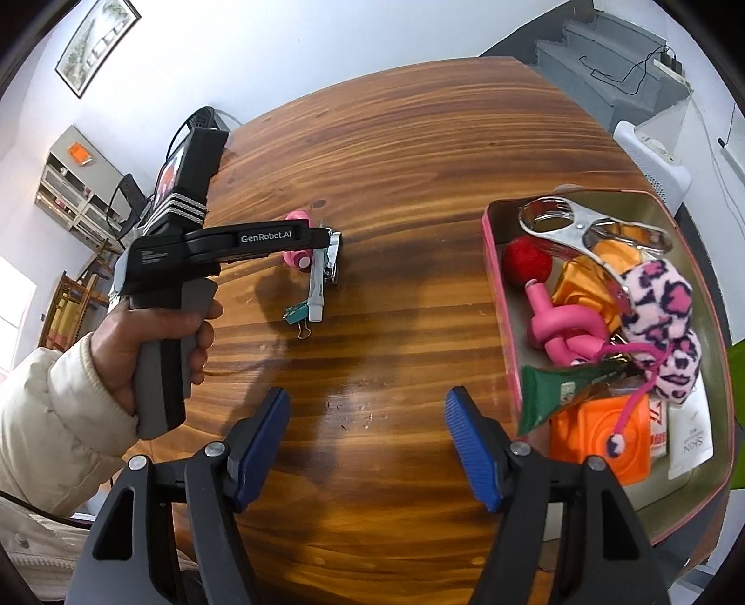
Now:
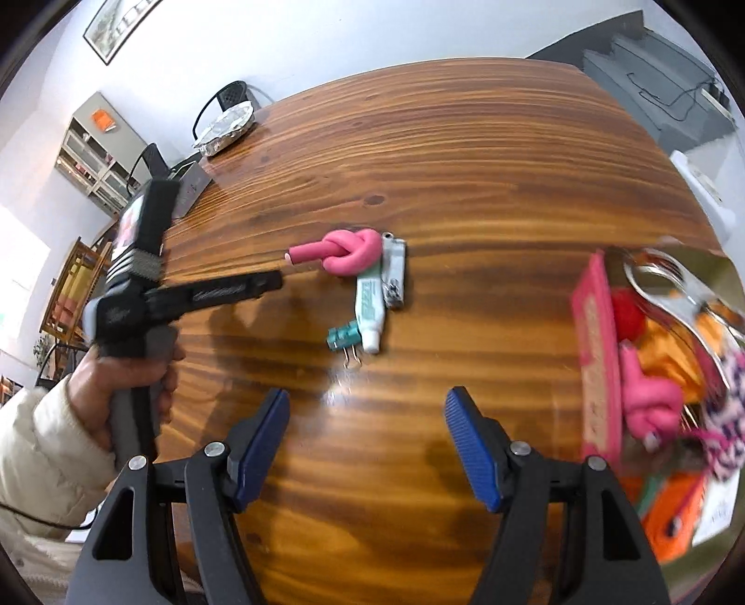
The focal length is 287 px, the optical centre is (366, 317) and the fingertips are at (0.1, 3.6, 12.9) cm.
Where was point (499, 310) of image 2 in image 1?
[418, 275]
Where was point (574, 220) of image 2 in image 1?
[492, 193]
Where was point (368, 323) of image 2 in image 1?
[313, 300]
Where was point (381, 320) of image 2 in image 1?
[323, 297]
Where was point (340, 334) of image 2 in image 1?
[293, 311]
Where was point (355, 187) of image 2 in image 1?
[304, 195]
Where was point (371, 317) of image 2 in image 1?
[315, 295]
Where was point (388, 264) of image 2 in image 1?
[326, 252]
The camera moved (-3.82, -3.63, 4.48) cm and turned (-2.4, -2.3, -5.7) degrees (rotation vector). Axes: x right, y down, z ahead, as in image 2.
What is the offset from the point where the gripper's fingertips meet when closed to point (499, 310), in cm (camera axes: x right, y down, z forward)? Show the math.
Same point in image 1: (418, 275)
Lens distortion: too large to triangulate
Depth by eye: about 19.3 cm
Right of the camera: about 9.7 cm
Down from the camera: about -0.5 cm
From the fingertips = (right, down, depth) - fingertips = (9.7, -0.5, 19.3) - (0.1, 3.6, 12.9) = (9.6, -4.1, 6.4) cm
Would closing now pinch that exact spot? no
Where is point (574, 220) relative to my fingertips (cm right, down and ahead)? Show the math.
Same point in image 1: (492, 193)
Lens distortion: too large to triangulate
Depth by eye: about 19.8 cm
Right of the camera: about 18.9 cm
Down from the camera: about -8.8 cm
From the fingertips = (right, down, depth) - fingertips = (18.9, -8.8, 19.8) - (0.1, 3.6, 12.9) = (18.8, -12.4, 6.9) cm
Would closing now pinch that exact spot? no
